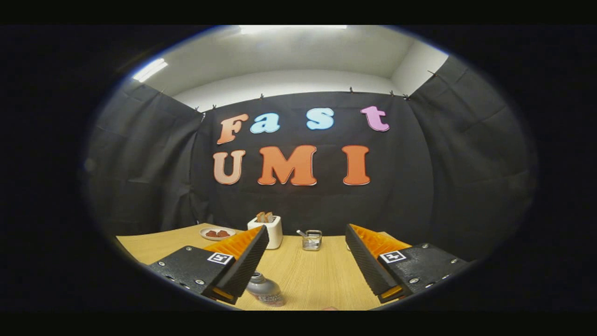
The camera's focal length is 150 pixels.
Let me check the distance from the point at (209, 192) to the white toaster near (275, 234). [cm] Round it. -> Straight line: 74cm.
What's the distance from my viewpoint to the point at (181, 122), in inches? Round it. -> The camera is 36in from the point at (181, 122).
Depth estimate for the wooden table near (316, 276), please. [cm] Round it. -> It's about 40cm away.
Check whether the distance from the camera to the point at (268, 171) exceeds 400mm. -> yes
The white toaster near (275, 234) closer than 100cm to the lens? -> yes
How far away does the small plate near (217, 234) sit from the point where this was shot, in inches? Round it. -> 29in.
